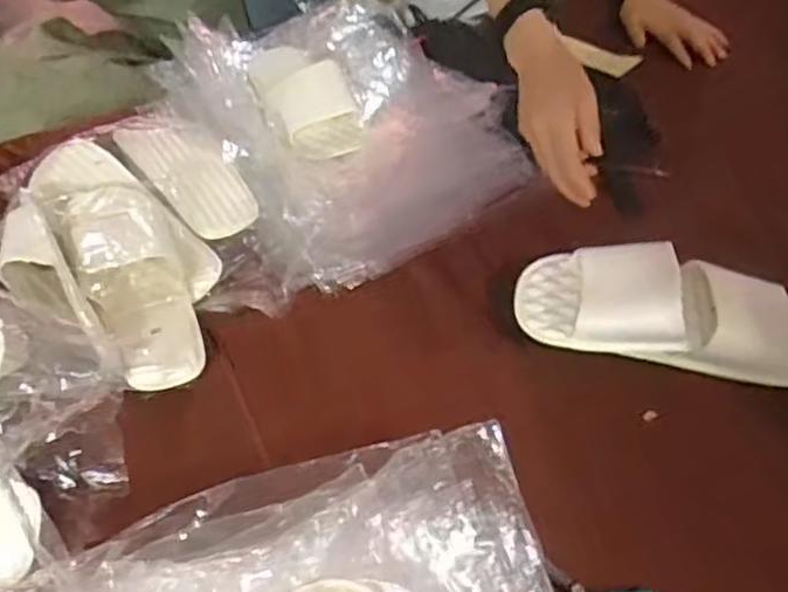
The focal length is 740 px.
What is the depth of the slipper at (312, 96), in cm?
91.9
